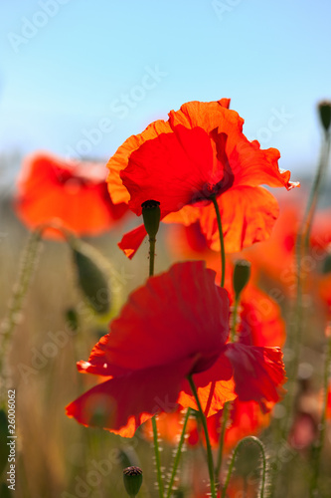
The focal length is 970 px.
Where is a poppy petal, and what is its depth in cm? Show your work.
Position in the image: (165, 323)
Opposite edges: (82, 369), (225, 291)
Size in the image = sqrt((225 - 82)^2 + (369 - 291)^2) = 163 px
Actual size ≈ 4.8 cm
Distance from the camera = focal length * actual size / size in the image = 970 * 4.8 / 163 = 28.6 cm
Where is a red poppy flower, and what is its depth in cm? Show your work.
Position in the image: (174, 353)
Opposite edges: (67, 408), (277, 349)
Size in the image = sqrt((277 - 67)^2 + (408 - 349)^2) = 218 px
Actual size ≈ 6.5 cm
Distance from the camera = focal length * actual size / size in the image = 970 * 6.5 / 218 = 28.9 cm
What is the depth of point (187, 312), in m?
0.284
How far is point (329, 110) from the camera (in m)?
0.424
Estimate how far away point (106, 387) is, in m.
0.292
